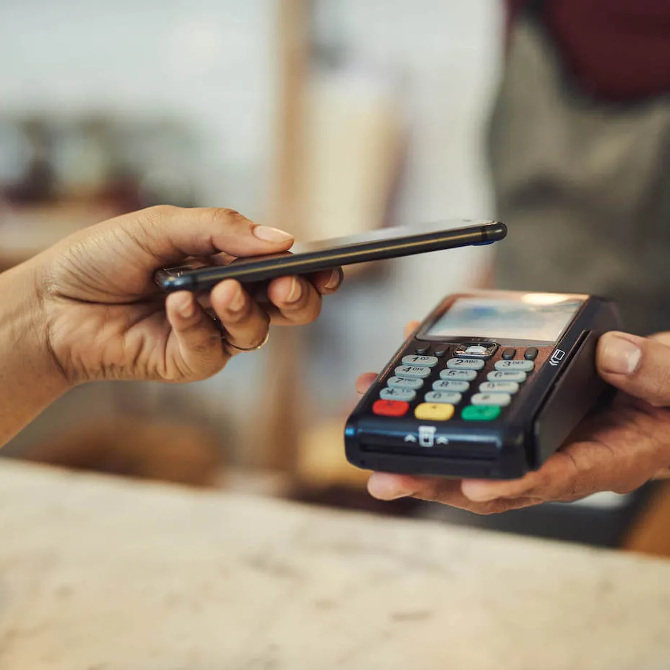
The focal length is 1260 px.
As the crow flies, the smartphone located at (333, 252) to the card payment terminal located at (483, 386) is 0.079 meters.
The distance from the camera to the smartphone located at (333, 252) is 0.494 meters.
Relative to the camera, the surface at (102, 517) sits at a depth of 0.686 meters.
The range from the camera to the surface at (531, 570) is 0.627 meters.
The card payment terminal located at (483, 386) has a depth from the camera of 0.491 meters.
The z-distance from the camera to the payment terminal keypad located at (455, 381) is 0.500 meters.
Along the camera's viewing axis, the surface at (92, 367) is 0.560 meters out.
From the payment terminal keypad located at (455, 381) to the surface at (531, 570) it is 0.167 meters.
